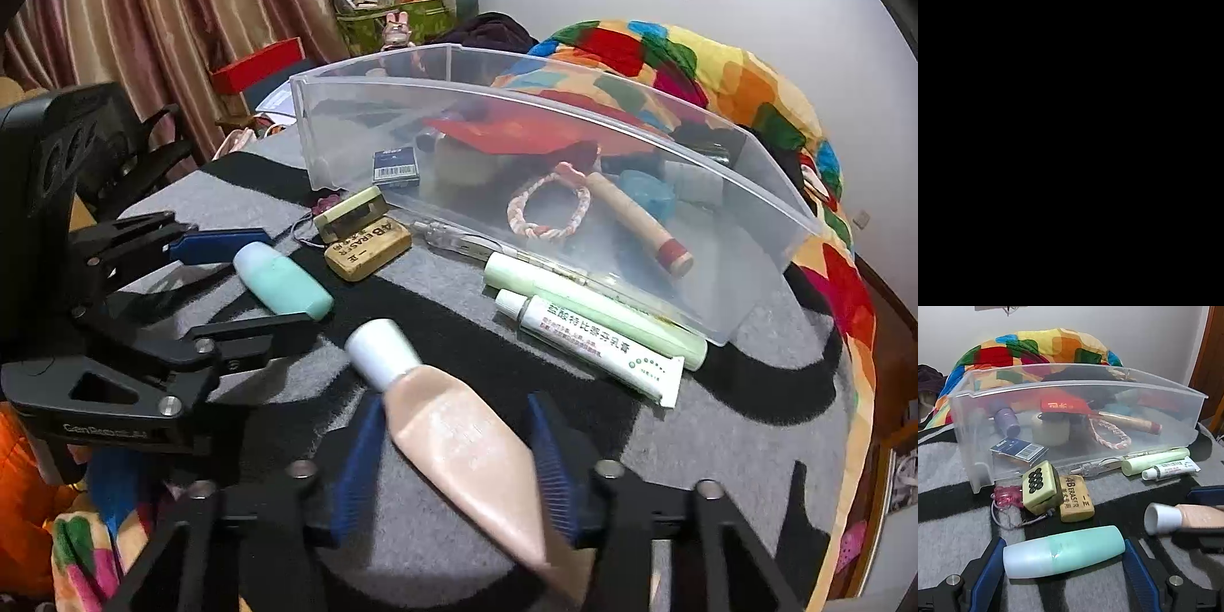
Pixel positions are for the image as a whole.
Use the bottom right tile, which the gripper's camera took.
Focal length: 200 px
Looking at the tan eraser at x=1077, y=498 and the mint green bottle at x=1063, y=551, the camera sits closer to the mint green bottle.
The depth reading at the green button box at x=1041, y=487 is 5.3 inches.
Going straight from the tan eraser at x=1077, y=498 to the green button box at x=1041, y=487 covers 1.1 inches.
